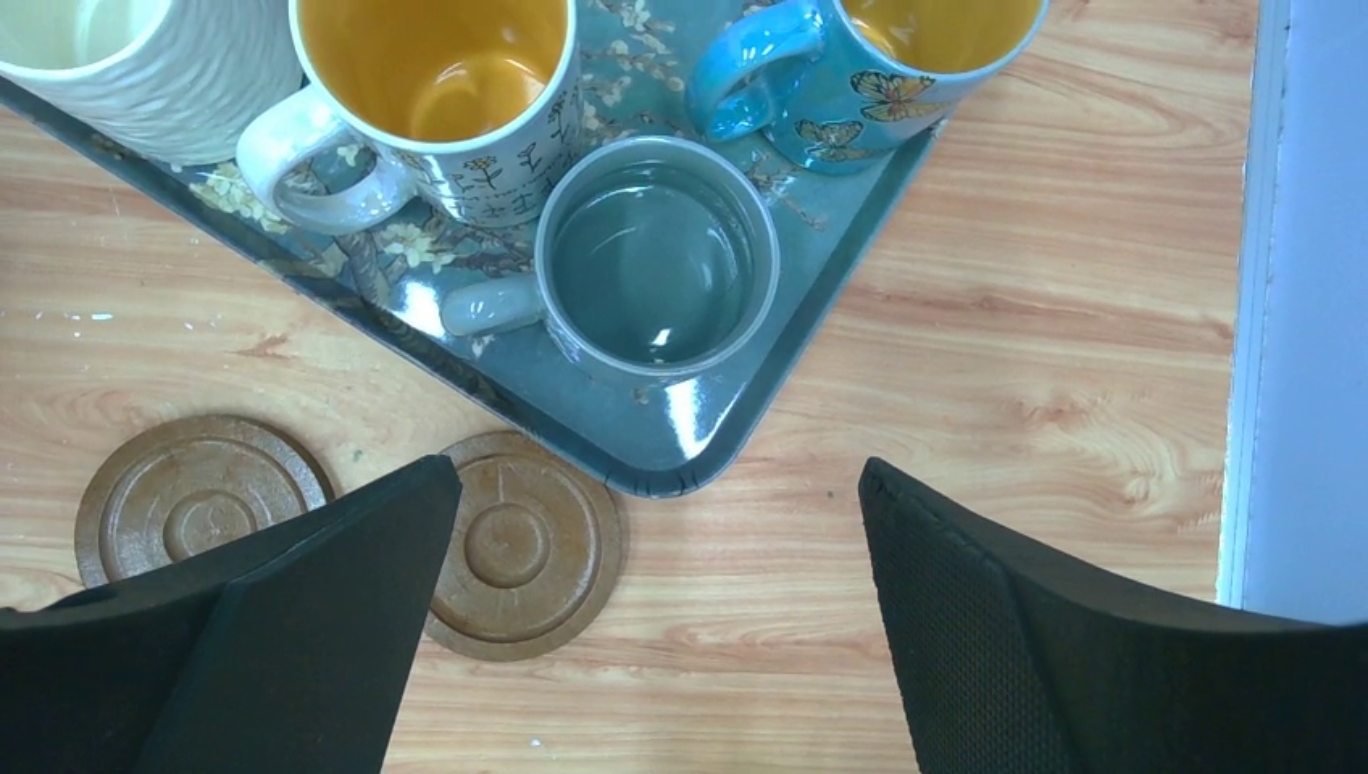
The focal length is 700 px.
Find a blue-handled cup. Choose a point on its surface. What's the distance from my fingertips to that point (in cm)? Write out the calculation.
Where the fingertips would meet: at (649, 474), depth ≈ 14.9 cm
Blue-handled cup: at (838, 73), depth ≈ 25.2 cm
Forward = object depth − fingertip depth = 25.2 − 14.9 = 10.3 cm
Right of the fingertips ≈ 6.5 cm
Down from the fingertips ≈ -13.3 cm
Distance = √(forward² + right² + down²) = √(10.3² + 6.5² + (-13.3)²) = 18.0 cm
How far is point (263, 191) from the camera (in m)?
0.23
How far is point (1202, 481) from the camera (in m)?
0.38
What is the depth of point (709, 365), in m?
0.26
